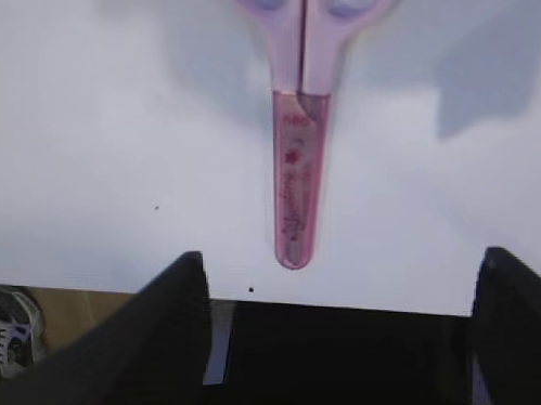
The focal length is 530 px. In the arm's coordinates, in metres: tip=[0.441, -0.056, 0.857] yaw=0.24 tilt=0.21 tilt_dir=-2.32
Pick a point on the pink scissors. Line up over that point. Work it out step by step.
Pink scissors: pixel (303, 77)
Spot straight below the gripper: (369, 130)
Offset right in the image ≈ -0.021 m
Offset up in the image ≈ 0.019 m
Image right, in the arm's axes = (cos(yaw), sin(yaw)) = (cos(0.24), sin(0.24)) = (0.971, 0.238)
Image up, in the arm's axes = (-sin(yaw), cos(yaw)) = (-0.238, 0.971)
Move = offset right · image right + offset up · image up = -0.021 · (0.971, 0.238) + 0.019 · (-0.238, 0.971) = (-0.025, 0.013) m
Goal = tip + move = (0.441, -0.056) + (-0.025, 0.013) = (0.416, -0.043) m
Distance to move = √((-0.025)² + 0.013²) = 0.028 m
Lined up to begin with (within 0.02 m)? 0.028 ≥ 0.02, so no
